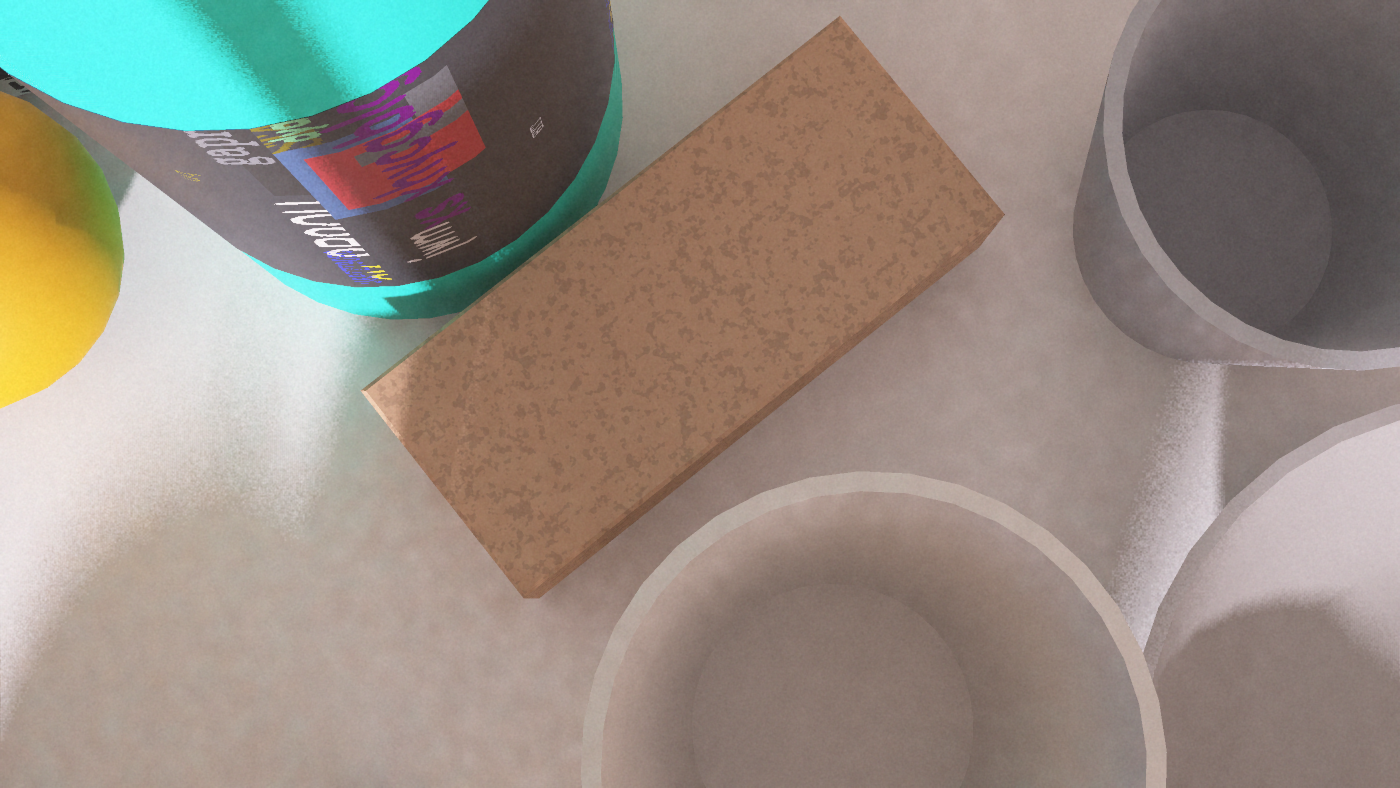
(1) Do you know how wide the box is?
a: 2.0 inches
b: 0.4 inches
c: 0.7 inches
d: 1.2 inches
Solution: a
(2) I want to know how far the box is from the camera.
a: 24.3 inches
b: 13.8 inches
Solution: b
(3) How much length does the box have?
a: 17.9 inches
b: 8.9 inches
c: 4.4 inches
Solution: c
